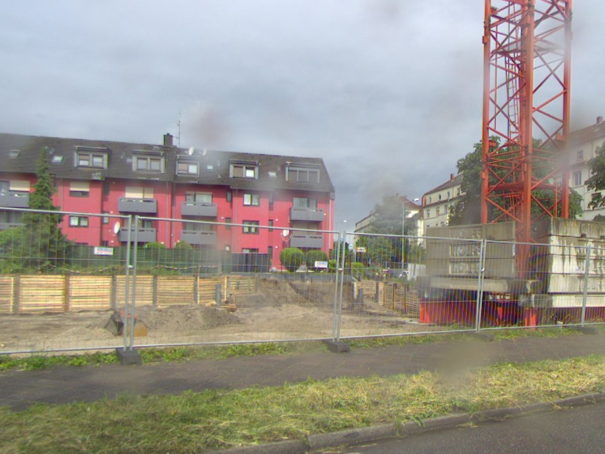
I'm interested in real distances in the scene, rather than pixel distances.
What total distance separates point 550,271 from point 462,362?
8.91m

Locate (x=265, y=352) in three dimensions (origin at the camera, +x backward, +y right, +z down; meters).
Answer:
(-8.97, -0.59, 1.96)

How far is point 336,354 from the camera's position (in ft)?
27.8

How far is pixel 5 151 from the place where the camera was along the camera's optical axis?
5584 cm

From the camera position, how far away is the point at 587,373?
23.6ft

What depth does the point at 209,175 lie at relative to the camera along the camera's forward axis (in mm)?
58387

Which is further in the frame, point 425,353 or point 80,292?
point 80,292

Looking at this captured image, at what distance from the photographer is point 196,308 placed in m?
31.8

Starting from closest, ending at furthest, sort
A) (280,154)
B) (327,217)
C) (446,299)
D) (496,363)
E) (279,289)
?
(496,363)
(446,299)
(279,289)
(327,217)
(280,154)

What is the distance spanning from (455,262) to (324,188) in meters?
44.2

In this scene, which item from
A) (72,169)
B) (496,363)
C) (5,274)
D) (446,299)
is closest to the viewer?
(496,363)

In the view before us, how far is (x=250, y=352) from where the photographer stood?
29.3 ft

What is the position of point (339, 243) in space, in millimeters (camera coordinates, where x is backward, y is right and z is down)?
(-9507, 640, 277)

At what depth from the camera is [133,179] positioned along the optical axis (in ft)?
186

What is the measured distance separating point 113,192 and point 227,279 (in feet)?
58.0

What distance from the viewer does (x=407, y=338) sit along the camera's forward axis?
10182 mm

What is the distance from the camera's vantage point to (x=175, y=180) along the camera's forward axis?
58.3 metres

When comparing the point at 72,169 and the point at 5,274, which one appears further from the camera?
the point at 72,169

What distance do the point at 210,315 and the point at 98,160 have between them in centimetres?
3050

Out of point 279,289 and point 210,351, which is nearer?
point 210,351

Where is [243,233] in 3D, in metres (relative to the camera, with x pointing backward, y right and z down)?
(-58.40, -6.11, 0.69)

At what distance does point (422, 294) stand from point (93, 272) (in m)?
28.5

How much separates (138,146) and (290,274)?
67.6 feet
